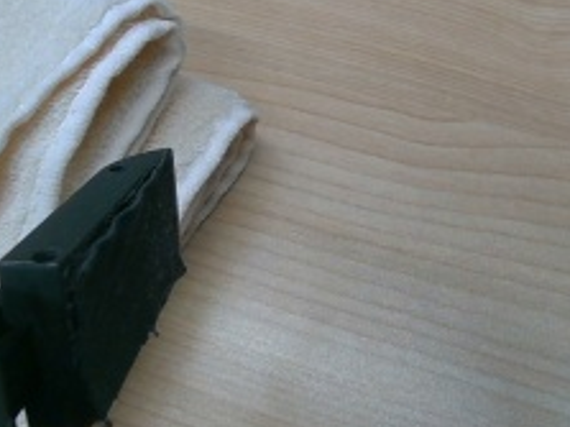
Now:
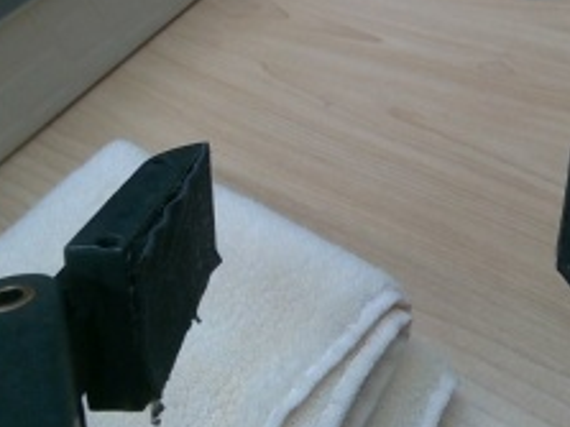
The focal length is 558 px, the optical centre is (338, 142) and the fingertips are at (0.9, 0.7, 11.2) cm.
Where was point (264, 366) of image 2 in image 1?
out of view
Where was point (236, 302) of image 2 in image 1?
out of view
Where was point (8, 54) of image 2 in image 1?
out of view
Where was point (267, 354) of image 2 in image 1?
out of view
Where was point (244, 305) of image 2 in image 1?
out of view
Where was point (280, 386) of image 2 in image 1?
[8, 106]
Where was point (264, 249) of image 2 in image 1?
out of view
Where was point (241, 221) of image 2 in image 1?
out of view
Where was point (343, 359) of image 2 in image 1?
[85, 64]
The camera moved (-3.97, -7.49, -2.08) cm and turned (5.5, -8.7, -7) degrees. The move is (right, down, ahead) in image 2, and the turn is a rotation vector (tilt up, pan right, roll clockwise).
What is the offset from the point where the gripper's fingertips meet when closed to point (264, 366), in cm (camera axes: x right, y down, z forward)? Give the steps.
Same point in image 1: out of view, so can't triangulate
Depth by eye ≈ 16.8 cm
Right of the camera = (x - centre x) × depth / focal length = (264 - 338) × 16.8 / 558 = -2.2 cm
Down from the camera = (y - centre y) × depth / focal length = (366 - 142) × 16.8 / 558 = 6.7 cm
Offset = (right, down, depth) - fingertips = (-2.2, 6.7, 16.8) - (0.9, 0.7, 11.2) = (-3.1, 6.0, 5.6) cm
Would the fingertips close on that exact spot? no
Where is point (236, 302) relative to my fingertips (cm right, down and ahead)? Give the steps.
Same point in image 1: out of view, so can't triangulate
Depth by eye ≈ 18.1 cm
Right of the camera = (x - centre x) × depth / focal length = (236 - 338) × 18.1 / 558 = -3.3 cm
Down from the camera = (y - centre y) × depth / focal length = (302 - 142) × 18.1 / 558 = 5.2 cm
Offset = (right, down, depth) - fingertips = (-3.3, 5.2, 18.1) - (0.9, 0.7, 11.2) = (-4.2, 4.5, 6.9) cm
Would the fingertips close on that exact spot? no
